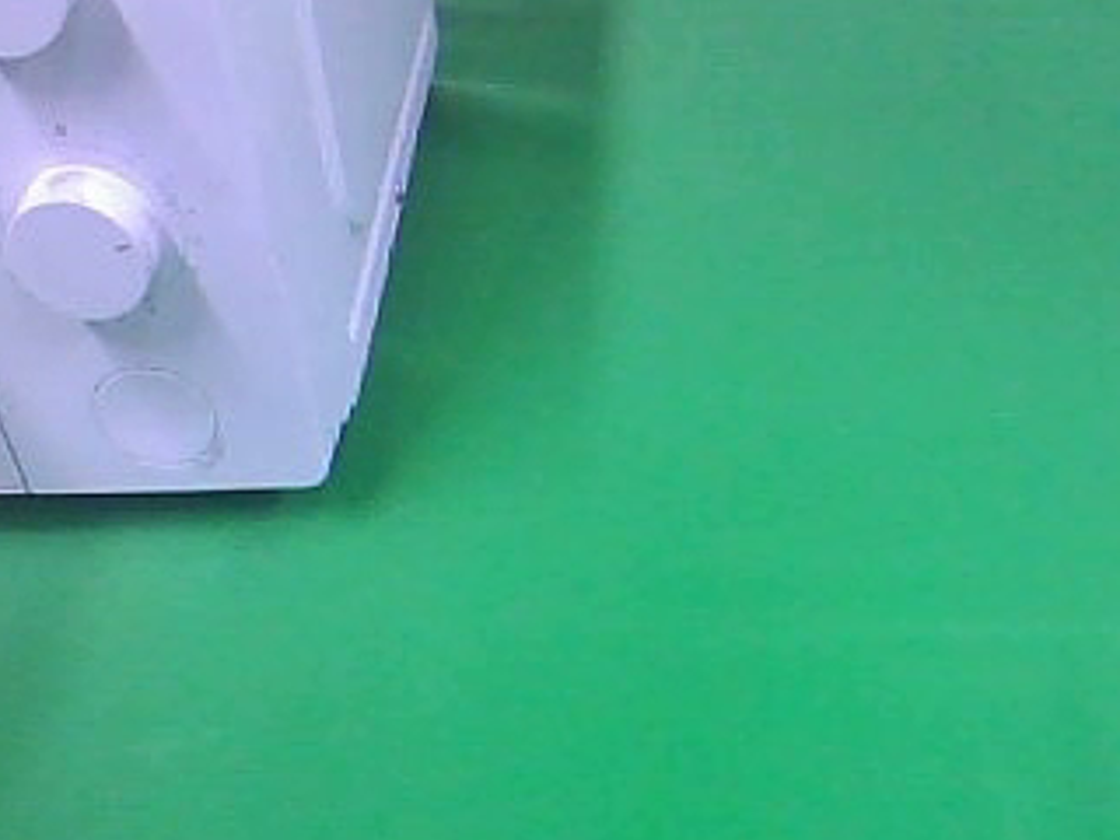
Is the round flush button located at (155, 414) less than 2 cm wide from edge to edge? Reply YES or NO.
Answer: NO
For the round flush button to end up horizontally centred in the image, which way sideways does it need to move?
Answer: right
